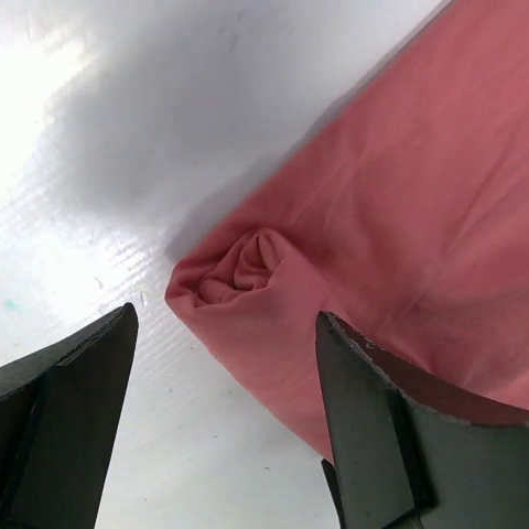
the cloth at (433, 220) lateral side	Right.
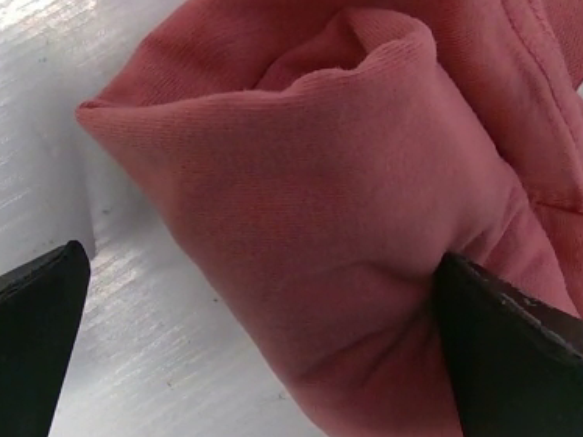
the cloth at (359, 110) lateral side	Right.
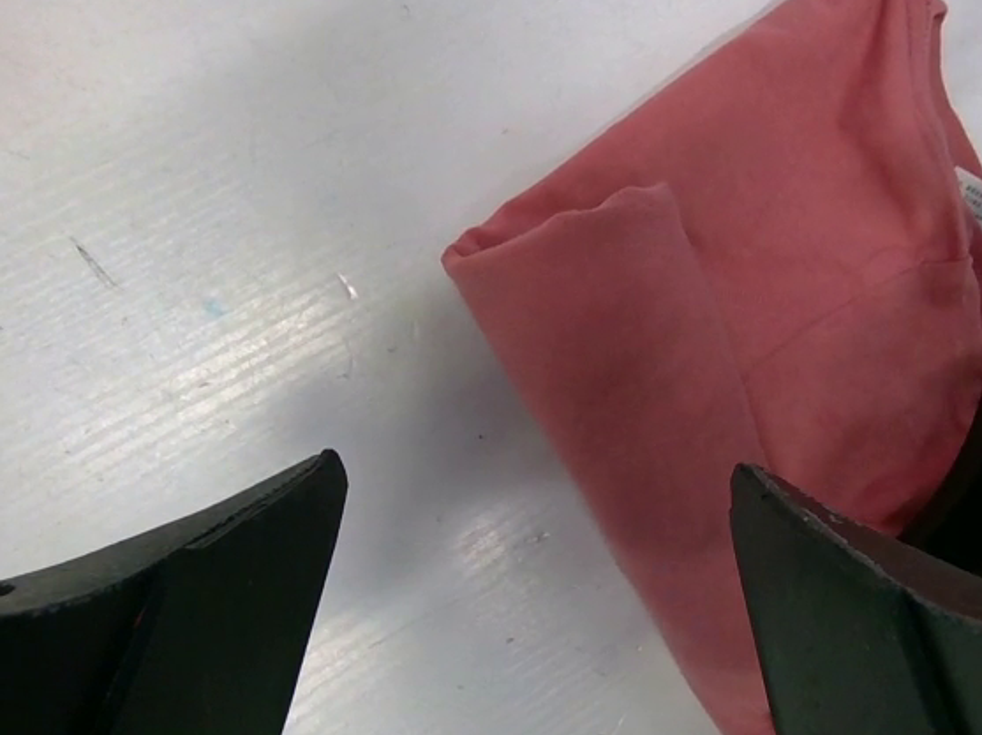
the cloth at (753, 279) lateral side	Right.
